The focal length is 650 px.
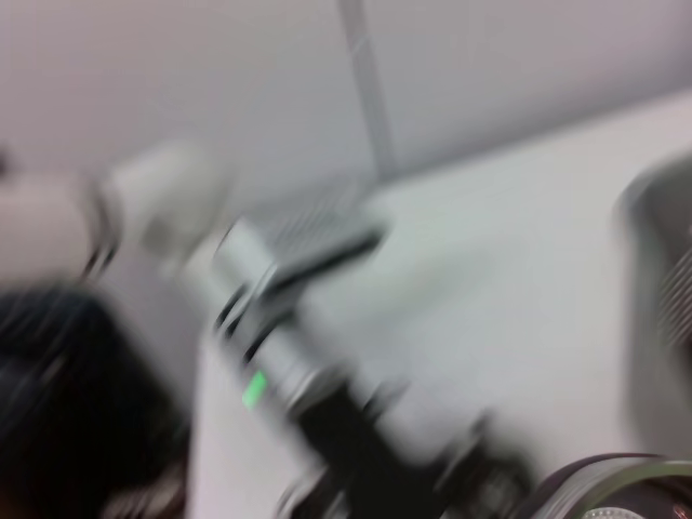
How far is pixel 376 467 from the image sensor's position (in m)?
0.409

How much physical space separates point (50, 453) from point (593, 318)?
0.982 metres

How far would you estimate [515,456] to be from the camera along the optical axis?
1.598ft

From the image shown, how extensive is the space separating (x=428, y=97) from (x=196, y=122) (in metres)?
0.254

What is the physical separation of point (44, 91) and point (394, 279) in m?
0.397

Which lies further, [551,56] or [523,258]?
[551,56]

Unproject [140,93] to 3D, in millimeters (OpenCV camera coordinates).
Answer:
(-217, -172, 674)

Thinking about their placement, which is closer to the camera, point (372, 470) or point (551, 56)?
point (372, 470)

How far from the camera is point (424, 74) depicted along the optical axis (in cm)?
70.0

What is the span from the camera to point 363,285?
658mm

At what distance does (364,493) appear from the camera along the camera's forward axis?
1.342 ft

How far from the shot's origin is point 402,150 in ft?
2.518

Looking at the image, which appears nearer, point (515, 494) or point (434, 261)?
point (515, 494)

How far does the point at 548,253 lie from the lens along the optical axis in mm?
620

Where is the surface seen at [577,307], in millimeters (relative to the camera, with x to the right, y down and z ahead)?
(195, 39, 571)

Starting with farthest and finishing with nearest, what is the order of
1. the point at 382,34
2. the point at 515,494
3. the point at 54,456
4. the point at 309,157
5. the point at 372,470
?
the point at 54,456, the point at 309,157, the point at 382,34, the point at 515,494, the point at 372,470

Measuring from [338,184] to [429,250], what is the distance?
6.92 inches

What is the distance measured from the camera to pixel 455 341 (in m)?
0.583

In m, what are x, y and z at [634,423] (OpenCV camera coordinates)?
(0.209, 0.120, 0.491)

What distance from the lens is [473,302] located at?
0.606m

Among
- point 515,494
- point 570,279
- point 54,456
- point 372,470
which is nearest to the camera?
point 372,470

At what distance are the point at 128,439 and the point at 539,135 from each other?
98.4 cm

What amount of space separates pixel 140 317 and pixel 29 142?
0.290m
